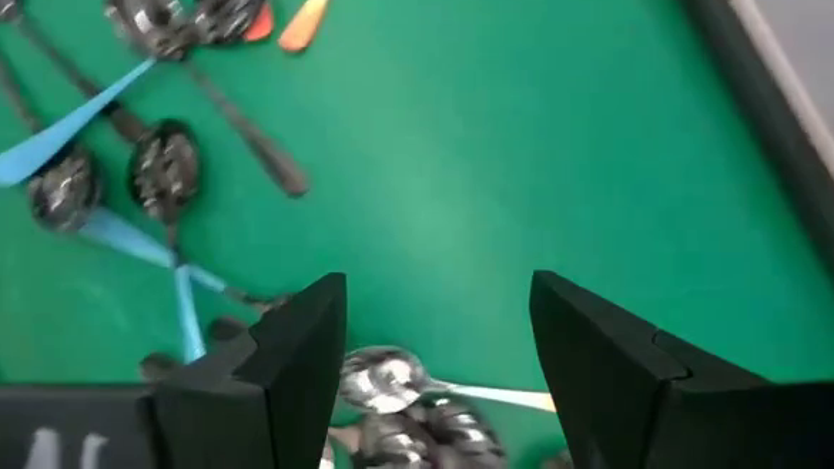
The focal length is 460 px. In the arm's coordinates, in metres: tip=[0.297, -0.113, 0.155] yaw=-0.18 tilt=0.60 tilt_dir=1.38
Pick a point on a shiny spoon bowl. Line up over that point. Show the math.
Shiny spoon bowl: at (384, 375)
Where the gripper would land: (408, 313)
Error right in the image ≈ -0.013 m
Error up in the image ≈ -0.033 m
Image right, in the arm's axes = (cos(yaw), sin(yaw)) = (cos(-0.18), sin(-0.18)) = (0.984, -0.179)
Image up, in the arm's axes = (-sin(yaw), cos(yaw)) = (0.179, 0.984)
Move = error right * image right + error up * image up = -0.013 * (0.984, -0.179) + (-0.033) * (0.179, 0.984) = (-0.019, -0.030) m
New position = tip + move = (0.297, -0.113) + (-0.019, -0.030) = (0.278, -0.143) m
Distance to move = sqrt((-0.019)^2 + (-0.030)^2) = 0.036 m
Already lined up (within 0.02 m)? 0.036 >= 0.02, so no
